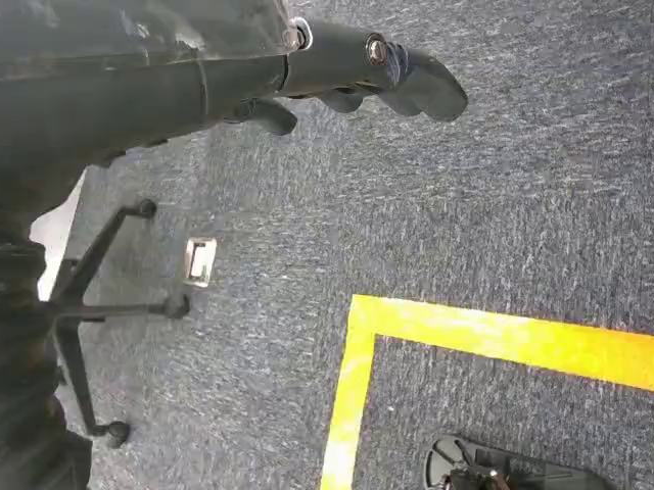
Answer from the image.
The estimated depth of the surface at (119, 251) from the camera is one hundred forty-four centimetres.
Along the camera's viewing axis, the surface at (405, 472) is sixty-four centimetres out.
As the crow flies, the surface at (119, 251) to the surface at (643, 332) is one hundred forty-one centimetres.
